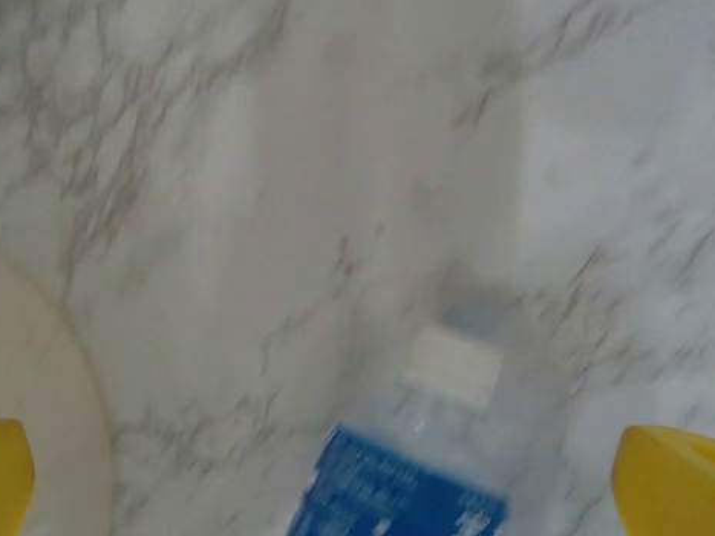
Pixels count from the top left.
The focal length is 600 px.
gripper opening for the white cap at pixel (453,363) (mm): 32
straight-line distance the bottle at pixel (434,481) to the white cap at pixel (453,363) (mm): 59
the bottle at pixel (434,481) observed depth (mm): 175
